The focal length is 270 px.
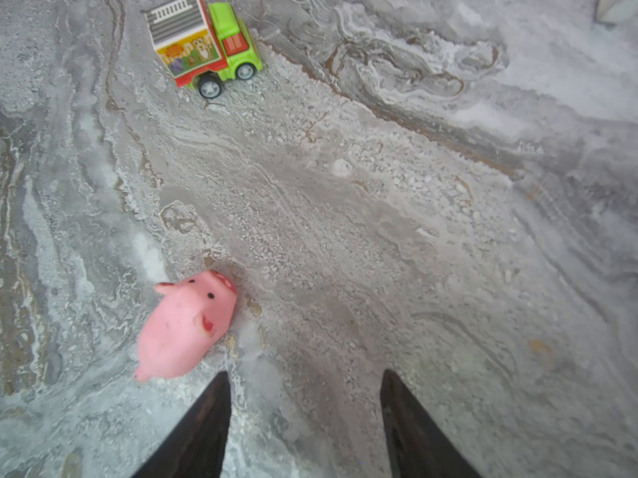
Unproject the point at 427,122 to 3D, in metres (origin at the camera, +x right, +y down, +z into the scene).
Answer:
(0.059, -0.060, 0.150)

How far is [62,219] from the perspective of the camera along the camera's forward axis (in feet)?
0.486

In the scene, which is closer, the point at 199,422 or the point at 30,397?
the point at 199,422

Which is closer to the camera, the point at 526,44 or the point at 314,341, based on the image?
the point at 314,341

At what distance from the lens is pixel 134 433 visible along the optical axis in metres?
0.127

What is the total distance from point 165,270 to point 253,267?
4.9cm

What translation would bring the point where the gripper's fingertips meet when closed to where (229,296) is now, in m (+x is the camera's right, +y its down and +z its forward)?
(-0.036, -0.024, 0.027)

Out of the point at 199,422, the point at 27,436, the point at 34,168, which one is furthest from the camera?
the point at 34,168

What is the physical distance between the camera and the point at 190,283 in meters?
0.116

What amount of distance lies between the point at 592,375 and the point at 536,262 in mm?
49

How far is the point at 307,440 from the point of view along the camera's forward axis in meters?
0.124

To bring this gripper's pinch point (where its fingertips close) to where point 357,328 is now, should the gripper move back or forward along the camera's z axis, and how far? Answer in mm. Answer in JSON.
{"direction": "forward", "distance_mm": 37}

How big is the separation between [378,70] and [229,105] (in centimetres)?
9.0

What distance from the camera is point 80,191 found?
0.495ft

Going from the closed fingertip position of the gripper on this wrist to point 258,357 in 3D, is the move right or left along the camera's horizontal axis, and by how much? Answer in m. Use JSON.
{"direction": "left", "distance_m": 0.024}

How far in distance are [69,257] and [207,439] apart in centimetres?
13.6

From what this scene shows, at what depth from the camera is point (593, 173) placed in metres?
0.142

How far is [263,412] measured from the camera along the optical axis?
127mm

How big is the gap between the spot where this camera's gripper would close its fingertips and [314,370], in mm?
35

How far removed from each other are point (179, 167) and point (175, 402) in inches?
4.61

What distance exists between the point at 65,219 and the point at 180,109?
9.1 cm

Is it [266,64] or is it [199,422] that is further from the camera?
[266,64]

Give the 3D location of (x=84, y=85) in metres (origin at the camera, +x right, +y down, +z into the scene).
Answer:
(-0.154, -0.094, 0.164)

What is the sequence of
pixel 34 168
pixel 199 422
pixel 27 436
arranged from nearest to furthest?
pixel 199 422
pixel 27 436
pixel 34 168

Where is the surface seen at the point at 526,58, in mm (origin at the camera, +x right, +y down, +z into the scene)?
(114, -93, 155)

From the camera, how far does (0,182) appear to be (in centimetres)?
15.4

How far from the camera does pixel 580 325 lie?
0.426 ft
